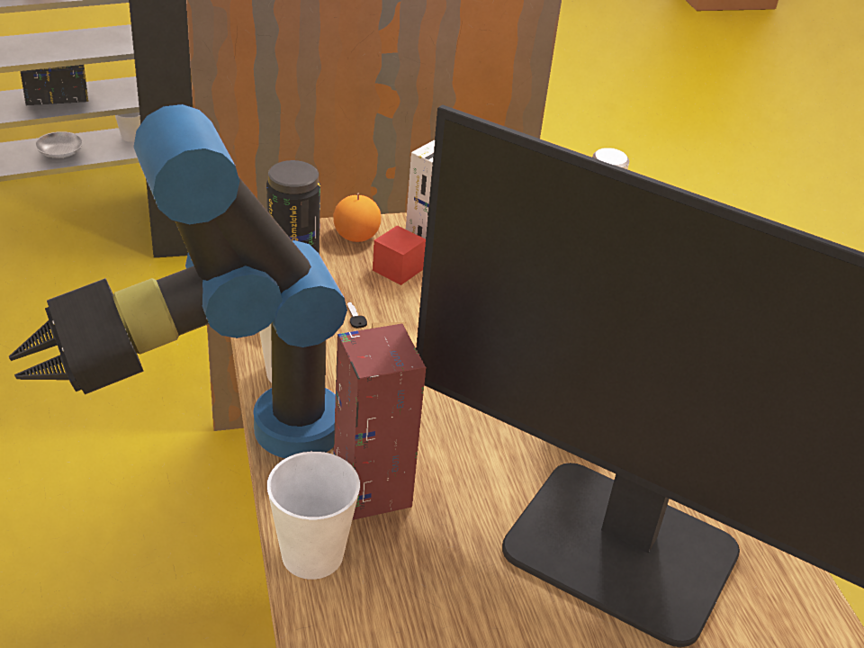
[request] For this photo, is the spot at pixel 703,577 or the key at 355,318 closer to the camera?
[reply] the spot at pixel 703,577
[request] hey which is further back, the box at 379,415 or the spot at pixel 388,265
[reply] the spot at pixel 388,265
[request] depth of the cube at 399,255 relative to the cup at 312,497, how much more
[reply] roughly 14.0 inches
